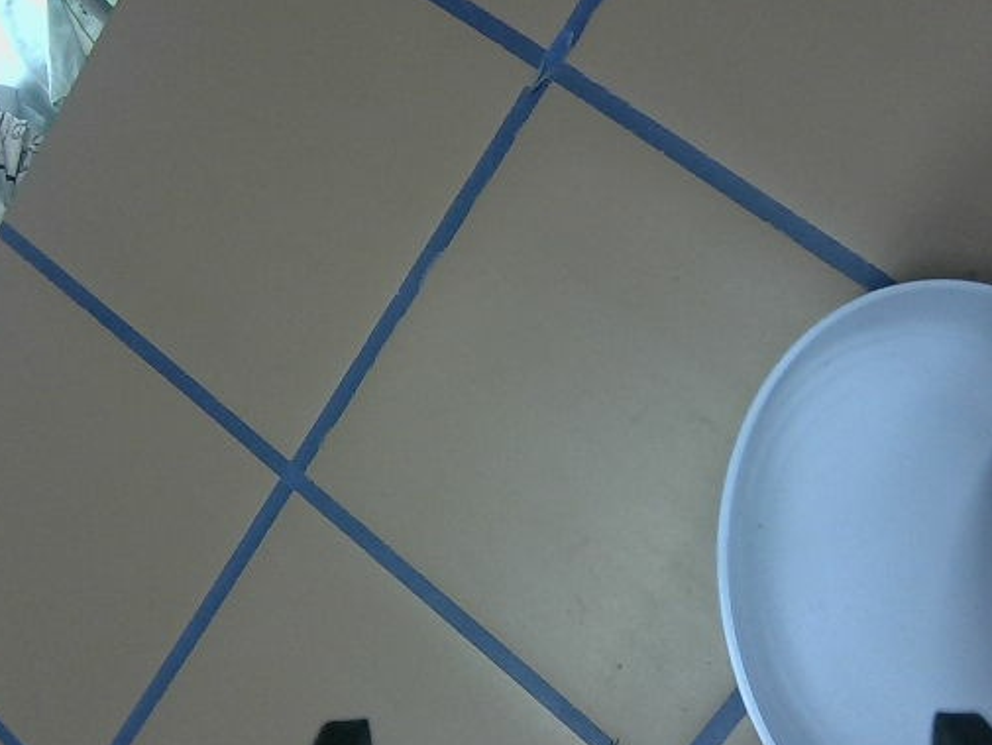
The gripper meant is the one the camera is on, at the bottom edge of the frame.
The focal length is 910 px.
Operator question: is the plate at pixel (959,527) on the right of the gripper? yes
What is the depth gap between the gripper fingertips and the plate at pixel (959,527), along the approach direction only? 18.7 cm
